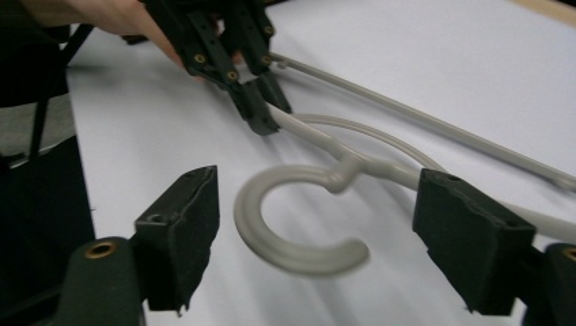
- Estimate how far pixel (368,272) lies from pixel (427,296) in the physical scene.
- 34 mm
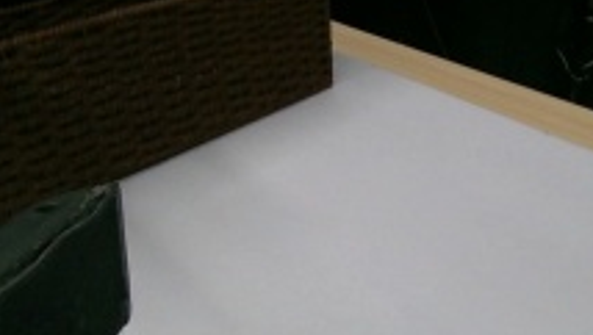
- Estimate how far pixel (519,56) lies from pixel (145,103) in the physical scene.
- 1297 mm
